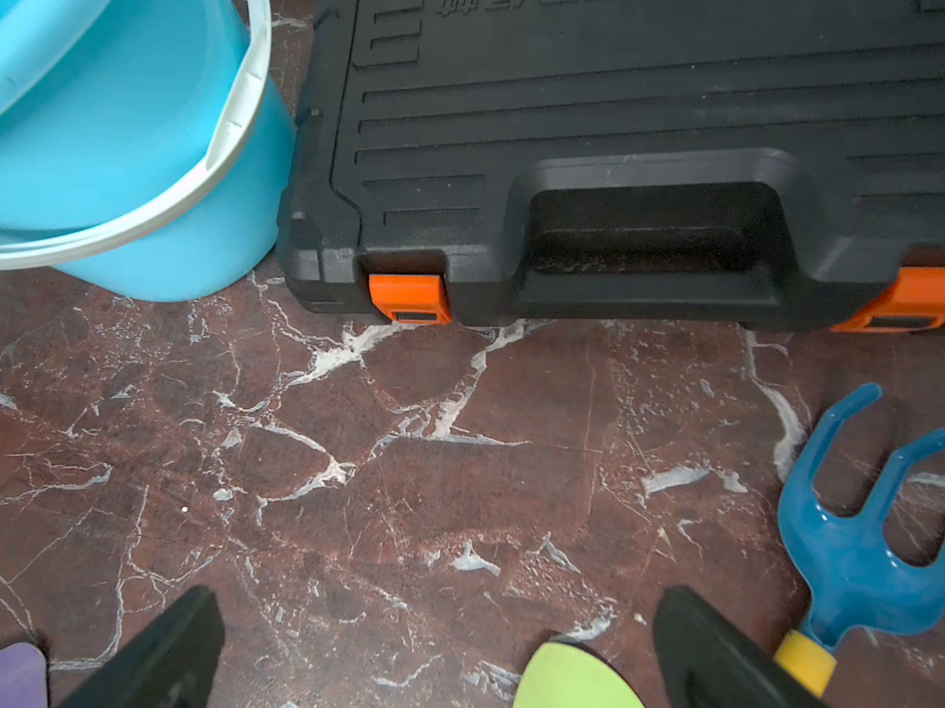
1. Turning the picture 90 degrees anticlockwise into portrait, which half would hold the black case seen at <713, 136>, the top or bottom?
top
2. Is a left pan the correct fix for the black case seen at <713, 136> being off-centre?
no
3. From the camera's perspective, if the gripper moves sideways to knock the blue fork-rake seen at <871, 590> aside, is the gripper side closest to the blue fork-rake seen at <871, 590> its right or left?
right
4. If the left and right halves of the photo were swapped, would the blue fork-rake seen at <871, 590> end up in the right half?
no
